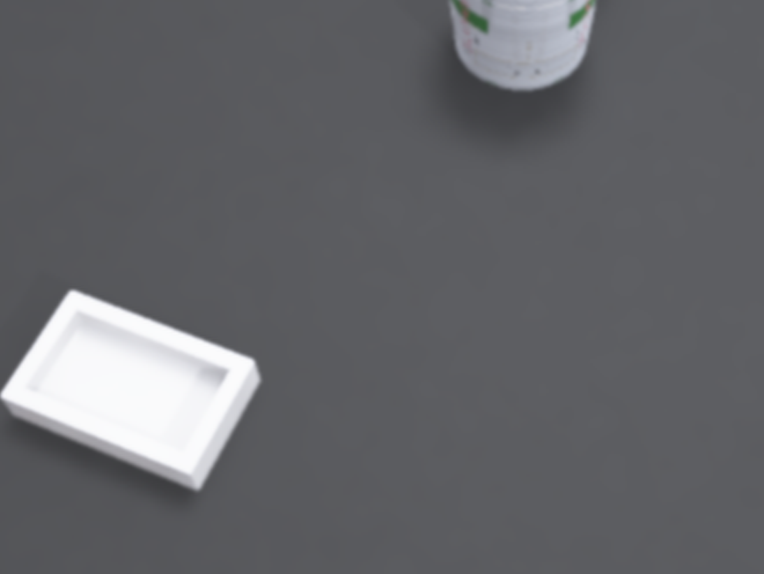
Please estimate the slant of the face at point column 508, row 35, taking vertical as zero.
3 deg.
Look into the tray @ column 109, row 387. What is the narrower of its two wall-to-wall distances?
3.9 cm.
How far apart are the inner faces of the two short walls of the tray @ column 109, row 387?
7.3 cm.
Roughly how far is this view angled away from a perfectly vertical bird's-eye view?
30 deg.
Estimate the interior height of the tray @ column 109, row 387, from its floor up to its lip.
1.1 cm.
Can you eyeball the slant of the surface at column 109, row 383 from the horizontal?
0 deg.
